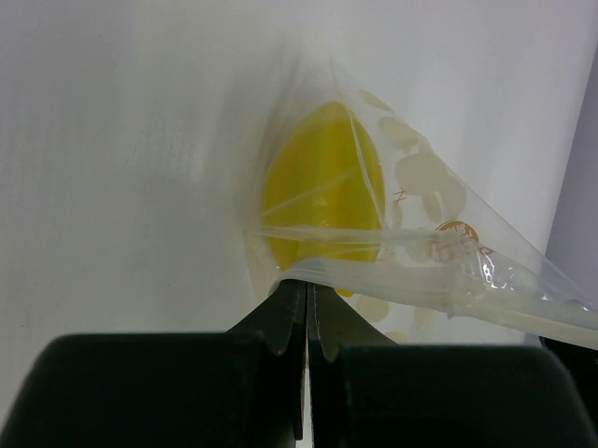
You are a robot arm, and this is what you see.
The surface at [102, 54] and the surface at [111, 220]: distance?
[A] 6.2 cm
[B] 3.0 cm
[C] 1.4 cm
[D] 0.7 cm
[A] 6.2 cm
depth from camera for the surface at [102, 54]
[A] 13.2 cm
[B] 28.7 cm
[A] 13.2 cm
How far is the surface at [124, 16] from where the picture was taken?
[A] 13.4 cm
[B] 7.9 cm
[A] 13.4 cm
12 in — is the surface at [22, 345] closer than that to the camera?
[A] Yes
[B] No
[A] Yes
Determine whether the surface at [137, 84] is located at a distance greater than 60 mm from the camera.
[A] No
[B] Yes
[B] Yes
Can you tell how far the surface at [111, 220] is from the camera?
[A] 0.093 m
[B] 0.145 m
[B] 0.145 m
